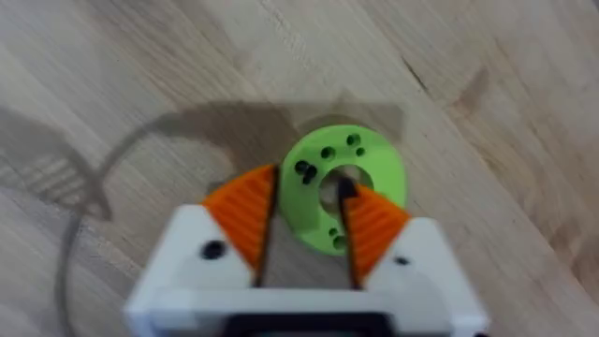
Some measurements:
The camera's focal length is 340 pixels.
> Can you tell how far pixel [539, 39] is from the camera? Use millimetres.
260 millimetres
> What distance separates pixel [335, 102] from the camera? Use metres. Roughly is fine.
0.24 metres
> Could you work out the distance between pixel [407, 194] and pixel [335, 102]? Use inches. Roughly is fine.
3 inches
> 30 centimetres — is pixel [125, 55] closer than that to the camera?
yes
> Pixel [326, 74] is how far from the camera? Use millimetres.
232 millimetres
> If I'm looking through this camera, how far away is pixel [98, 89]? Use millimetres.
207 millimetres
